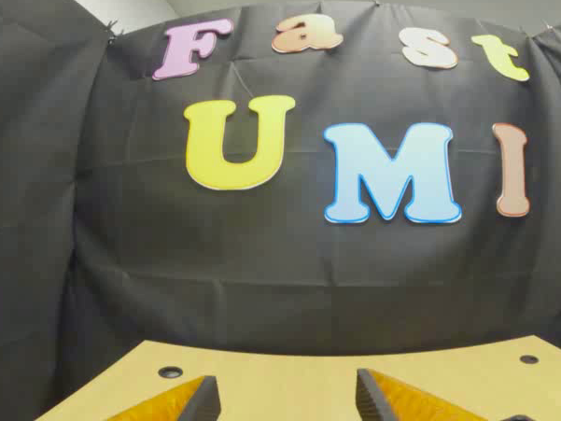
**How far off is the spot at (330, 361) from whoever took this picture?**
Around 567mm.

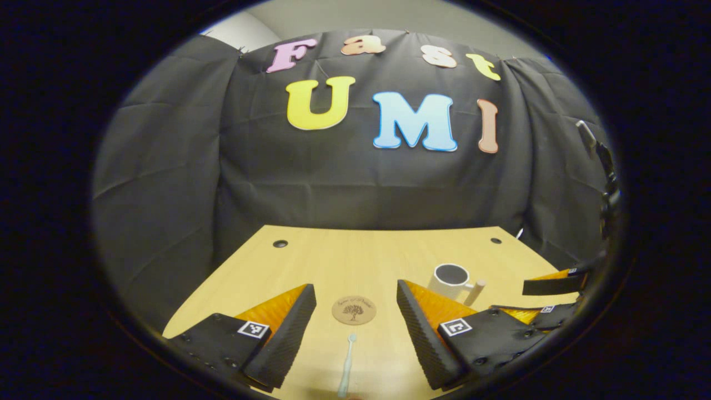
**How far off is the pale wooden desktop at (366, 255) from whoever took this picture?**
Around 537mm.

